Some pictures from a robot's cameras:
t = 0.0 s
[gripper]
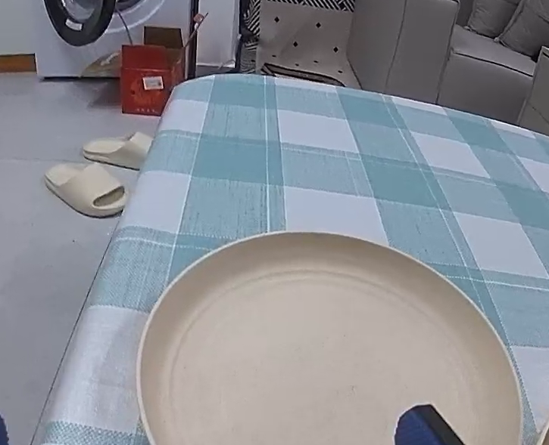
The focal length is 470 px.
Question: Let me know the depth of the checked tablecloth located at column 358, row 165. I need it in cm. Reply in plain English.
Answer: The checked tablecloth located at column 358, row 165 has a depth from the camera of 42.1 centimetres.

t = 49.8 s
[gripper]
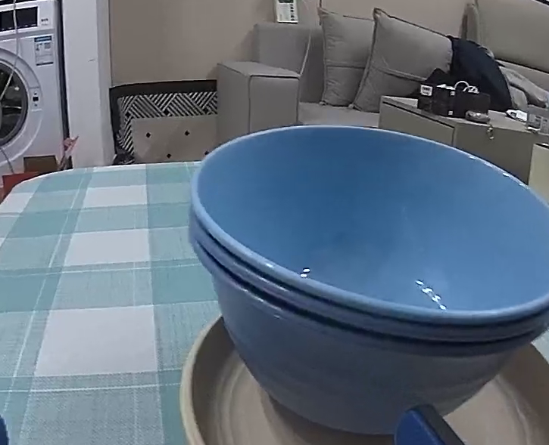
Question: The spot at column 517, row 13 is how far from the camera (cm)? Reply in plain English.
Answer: Measured from the camera, the spot at column 517, row 13 is 236.5 centimetres away.

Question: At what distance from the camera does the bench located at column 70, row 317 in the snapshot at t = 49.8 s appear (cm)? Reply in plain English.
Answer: Along the camera's viewing axis, the bench located at column 70, row 317 in the snapshot at t = 49.8 s is 30.2 centimetres out.

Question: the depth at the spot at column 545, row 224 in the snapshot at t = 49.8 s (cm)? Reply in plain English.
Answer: The spot at column 545, row 224 in the snapshot at t = 49.8 s is at a depth of 18.8 centimetres.

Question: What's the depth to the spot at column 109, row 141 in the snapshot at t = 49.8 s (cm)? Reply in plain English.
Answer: Along the camera's viewing axis, the spot at column 109, row 141 in the snapshot at t = 49.8 s is 198.7 centimetres out.

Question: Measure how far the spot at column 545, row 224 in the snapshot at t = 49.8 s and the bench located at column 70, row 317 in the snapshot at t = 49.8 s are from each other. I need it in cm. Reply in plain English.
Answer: Going straight from the spot at column 545, row 224 in the snapshot at t = 49.8 s to the bench located at column 70, row 317 in the snapshot at t = 49.8 s covers 30.1 centimetres.

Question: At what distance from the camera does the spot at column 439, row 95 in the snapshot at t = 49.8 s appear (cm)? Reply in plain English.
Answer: Measured from the camera, the spot at column 439, row 95 in the snapshot at t = 49.8 s is 114.4 centimetres away.

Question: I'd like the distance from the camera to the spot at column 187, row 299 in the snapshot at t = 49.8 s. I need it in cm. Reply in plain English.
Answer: In camera coordinates, the spot at column 187, row 299 in the snapshot at t = 49.8 s has a depth of 33.8 centimetres.

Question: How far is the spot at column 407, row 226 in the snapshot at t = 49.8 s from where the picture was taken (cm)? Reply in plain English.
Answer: The estimated depth of the spot at column 407, row 226 in the snapshot at t = 49.8 s from the camera is 25.7 centimetres.

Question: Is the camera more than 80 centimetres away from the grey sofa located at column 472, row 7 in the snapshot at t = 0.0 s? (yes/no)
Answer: yes

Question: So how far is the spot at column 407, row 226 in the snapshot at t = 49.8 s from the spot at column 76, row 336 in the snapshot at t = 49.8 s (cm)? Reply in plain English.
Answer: Measured point to point, the spot at column 407, row 226 in the snapshot at t = 49.8 s and the spot at column 76, row 336 in the snapshot at t = 49.8 s are 22.0 centimetres apart.

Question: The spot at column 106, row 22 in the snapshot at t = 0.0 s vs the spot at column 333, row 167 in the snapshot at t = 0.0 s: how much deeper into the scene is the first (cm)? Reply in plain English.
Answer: The offset in depth of the spot at column 106, row 22 in the snapshot at t = 0.0 s relative to the spot at column 333, row 167 in the snapshot at t = 0.0 s is 83.7 centimetres.

